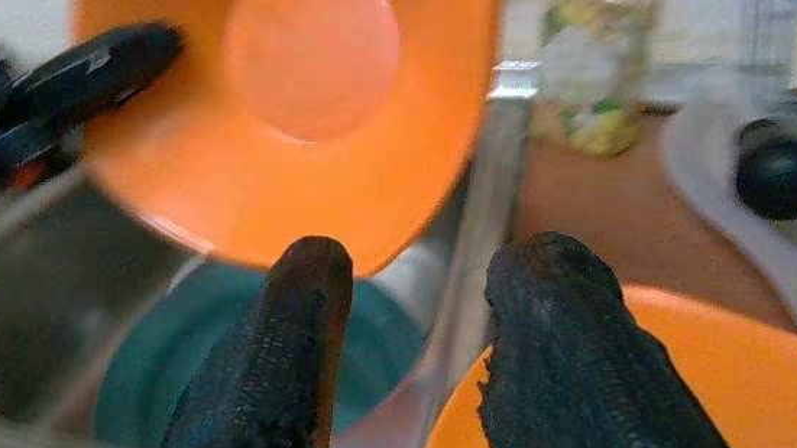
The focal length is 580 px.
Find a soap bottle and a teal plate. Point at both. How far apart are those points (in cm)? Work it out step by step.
Soap bottle: at (601, 13), depth ~ 41.0 cm
Teal plate: at (164, 351), depth ~ 45.9 cm
Offset in the image plane ~ 41.4 cm
Depth offset = 45.9 - 41.0 = 4.9 cm
Distance = sqrt(offset in the image plane**2 + depth offset**2) = sqrt(41.4**2 + 4.9**2) = 41.7 cm
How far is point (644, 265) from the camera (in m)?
0.33
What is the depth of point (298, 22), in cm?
30.3
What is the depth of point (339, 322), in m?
0.08
